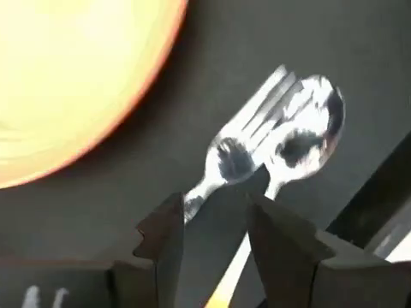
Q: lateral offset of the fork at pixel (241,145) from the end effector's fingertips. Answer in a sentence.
I'd say 0.8 inches right.
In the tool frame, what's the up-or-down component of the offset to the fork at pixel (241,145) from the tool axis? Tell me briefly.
Looks like 0.2 inches up.
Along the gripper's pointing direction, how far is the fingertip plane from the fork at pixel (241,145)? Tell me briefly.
Close to 2.1 inches.
